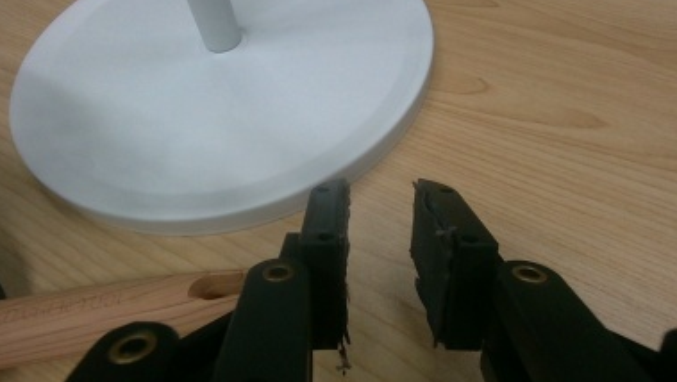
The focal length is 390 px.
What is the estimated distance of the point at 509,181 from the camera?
0.153m

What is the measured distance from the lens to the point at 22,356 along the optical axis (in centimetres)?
11.6

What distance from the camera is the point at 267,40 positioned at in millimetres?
197

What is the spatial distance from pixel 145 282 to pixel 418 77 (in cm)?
13.4

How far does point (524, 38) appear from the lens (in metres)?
0.197

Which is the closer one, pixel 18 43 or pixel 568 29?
pixel 568 29

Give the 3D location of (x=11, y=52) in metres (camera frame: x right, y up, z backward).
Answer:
(-0.190, 0.080, -0.227)

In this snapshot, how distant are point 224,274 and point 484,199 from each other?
0.327ft

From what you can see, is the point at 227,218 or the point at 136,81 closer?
the point at 227,218

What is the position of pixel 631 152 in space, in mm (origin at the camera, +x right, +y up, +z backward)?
(119, 16, -156)

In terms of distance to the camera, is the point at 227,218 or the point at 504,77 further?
the point at 504,77

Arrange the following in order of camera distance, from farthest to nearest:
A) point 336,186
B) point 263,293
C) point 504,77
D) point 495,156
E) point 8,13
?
point 8,13 > point 504,77 > point 495,156 > point 336,186 > point 263,293

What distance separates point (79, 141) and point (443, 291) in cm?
16.9

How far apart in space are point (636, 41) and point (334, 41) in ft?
0.487

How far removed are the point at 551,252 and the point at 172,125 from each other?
161 mm

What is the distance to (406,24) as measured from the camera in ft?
0.631

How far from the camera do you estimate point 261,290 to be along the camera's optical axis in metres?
0.067

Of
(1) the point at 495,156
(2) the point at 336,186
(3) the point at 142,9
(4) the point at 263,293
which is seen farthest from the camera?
(3) the point at 142,9

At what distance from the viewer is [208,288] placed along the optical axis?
0.108 m

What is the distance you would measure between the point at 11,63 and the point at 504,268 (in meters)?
0.277

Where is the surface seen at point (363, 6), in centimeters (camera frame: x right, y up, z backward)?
(1.3, 9.7, -20.5)

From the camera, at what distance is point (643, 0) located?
0.671ft

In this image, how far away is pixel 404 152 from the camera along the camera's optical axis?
0.542 ft
